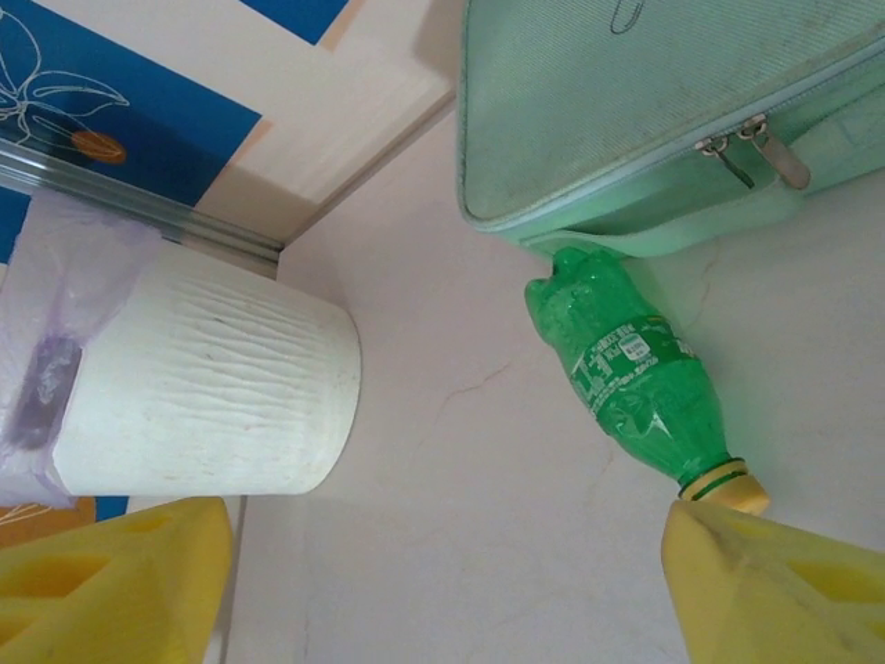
If the gripper had to move its fingertip point to the green bottle, what x, y, z displacement in millimeters along the camera axes (x forward, y left, z up) would that be? -> (159, -87, 13)
